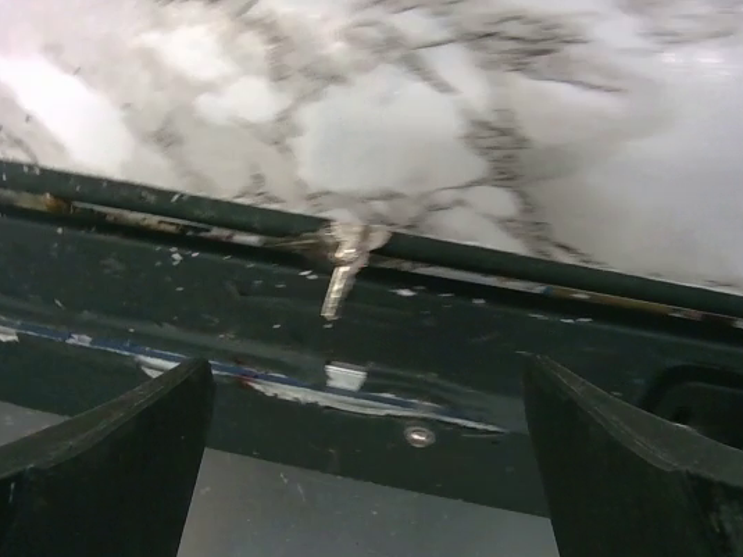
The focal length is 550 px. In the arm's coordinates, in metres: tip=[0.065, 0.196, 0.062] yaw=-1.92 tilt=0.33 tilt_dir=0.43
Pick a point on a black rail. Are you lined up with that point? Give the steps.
Black rail: at (608, 346)
Spot straight below the gripper: (408, 264)
Offset right in the image: about 0.073 m
Offset up in the image: about -0.026 m
Image right, in the arm's axes = (cos(yaw), sin(yaw)) = (cos(-1.92), sin(-1.92)) = (-0.342, -0.940)
Image up, in the arm's axes = (-sin(yaw), cos(yaw)) = (0.940, -0.342)
Move = offset right * image right + offset up * image up = 0.073 * (-0.342, -0.940) + (-0.026) * (0.940, -0.342) = (-0.049, -0.060) m
Goal = tip + move = (0.065, 0.196) + (-0.049, -0.060) = (0.016, 0.136) m
Length of the move = sqrt((-0.049)^2 + (-0.060)^2) = 0.077 m
Lined up (within 0.02 m)? 0.077 >= 0.02, so no
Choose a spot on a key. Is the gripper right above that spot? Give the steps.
Key: at (339, 267)
Spot straight below the gripper: (408, 264)
Offset right in the image: about -0.025 m
Offset up in the image: about -0.004 m
Image right, in the arm's axes = (cos(yaw), sin(yaw)) = (cos(-1.92), sin(-1.92)) = (-0.342, -0.940)
Image up, in the arm's axes = (-sin(yaw), cos(yaw)) = (0.940, -0.342)
Move = offset right * image right + offset up * image up = -0.025 * (-0.342, -0.940) + (-0.004) * (0.940, -0.342) = (0.005, 0.025) m
Goal = tip + move = (0.065, 0.196) + (0.005, 0.025) = (0.070, 0.221) m
Length of the move = sqrt(0.005^2 + 0.025^2) = 0.025 m
Lined up (within 0.02 m)? 0.025 >= 0.02, so no
